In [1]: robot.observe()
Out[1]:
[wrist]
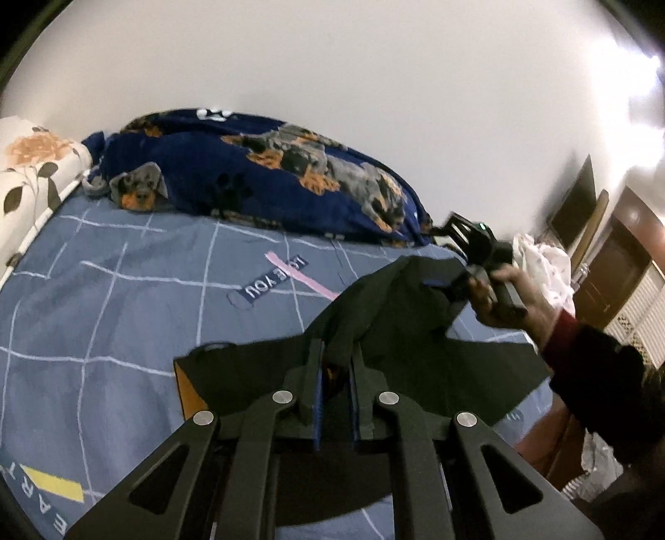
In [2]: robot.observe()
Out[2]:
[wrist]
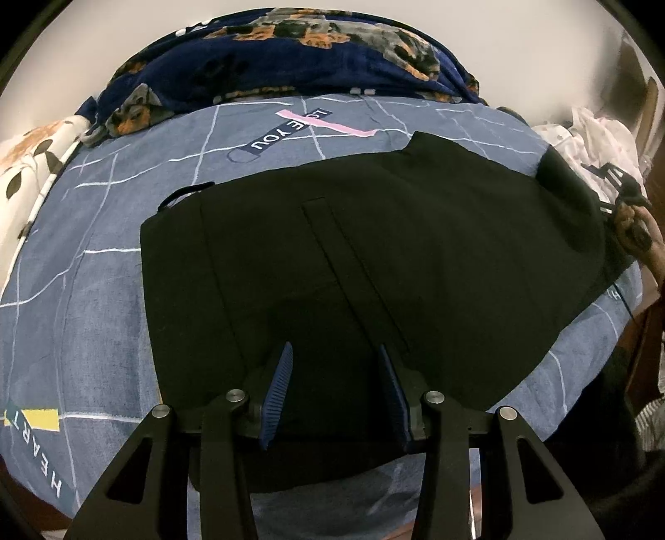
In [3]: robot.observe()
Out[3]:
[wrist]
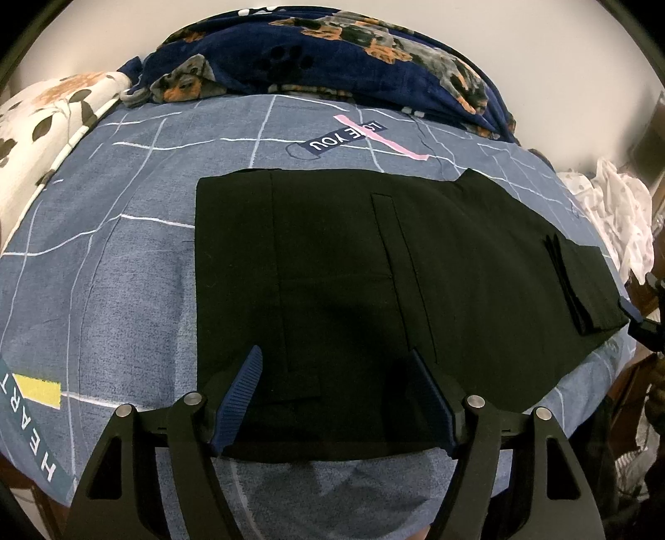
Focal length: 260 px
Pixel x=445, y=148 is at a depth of 31.7 cm.
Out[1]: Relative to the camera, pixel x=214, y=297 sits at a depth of 29.0 cm.
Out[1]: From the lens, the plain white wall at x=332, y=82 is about 45.1 cm away.
